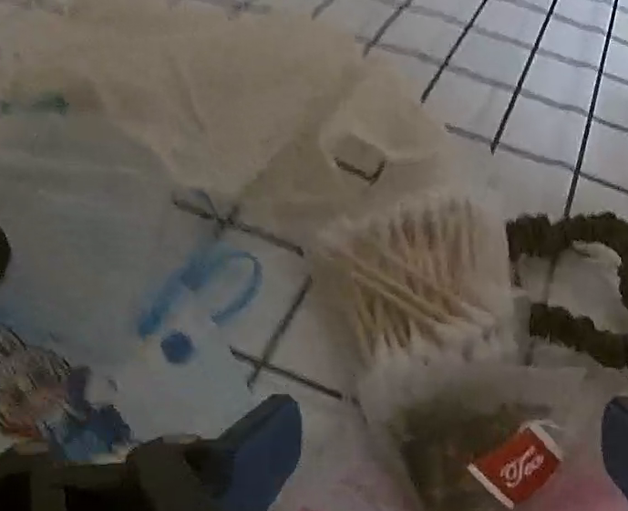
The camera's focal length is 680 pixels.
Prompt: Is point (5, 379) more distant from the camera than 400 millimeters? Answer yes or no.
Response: no

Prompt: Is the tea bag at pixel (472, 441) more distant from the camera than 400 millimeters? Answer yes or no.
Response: no

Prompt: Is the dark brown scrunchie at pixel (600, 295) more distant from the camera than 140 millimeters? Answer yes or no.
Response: yes

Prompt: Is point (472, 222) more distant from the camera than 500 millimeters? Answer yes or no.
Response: no

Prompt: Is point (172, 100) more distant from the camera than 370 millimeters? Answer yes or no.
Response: no

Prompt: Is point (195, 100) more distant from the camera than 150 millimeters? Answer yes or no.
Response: yes

